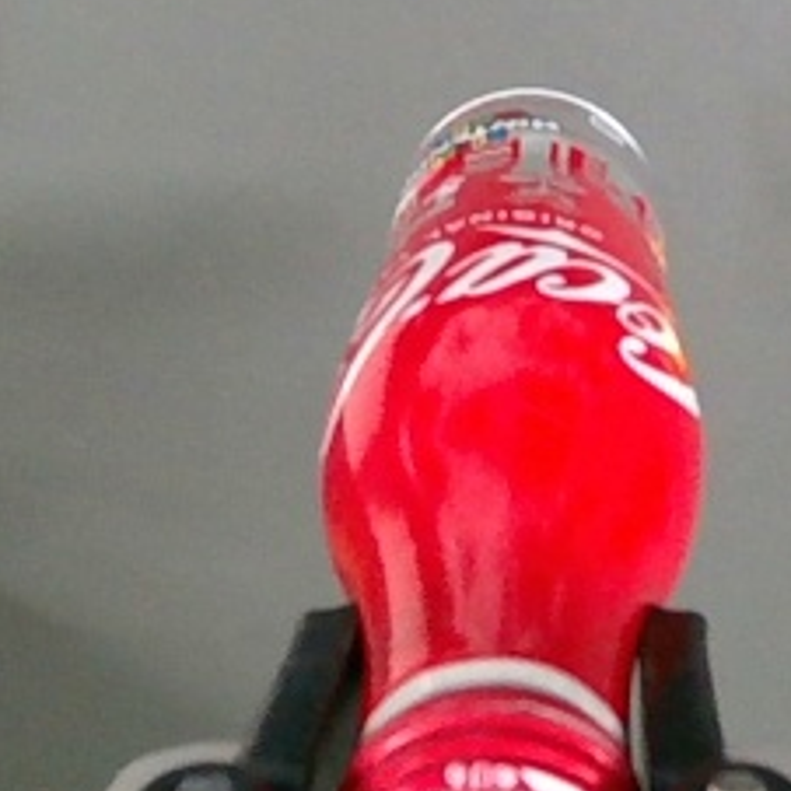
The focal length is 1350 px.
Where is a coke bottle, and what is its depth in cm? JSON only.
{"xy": [509, 467], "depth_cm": 15.6}
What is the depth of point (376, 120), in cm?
60.1
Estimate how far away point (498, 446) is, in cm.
15.8
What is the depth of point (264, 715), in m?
0.125
